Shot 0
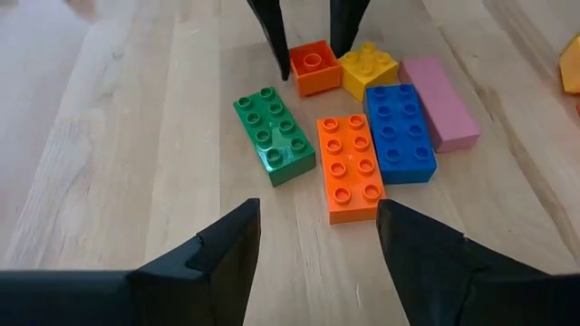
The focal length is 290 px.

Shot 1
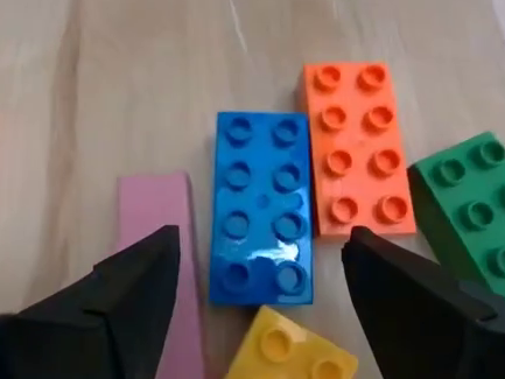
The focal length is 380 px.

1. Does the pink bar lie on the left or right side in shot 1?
left
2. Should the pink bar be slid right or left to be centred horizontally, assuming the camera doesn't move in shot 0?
left
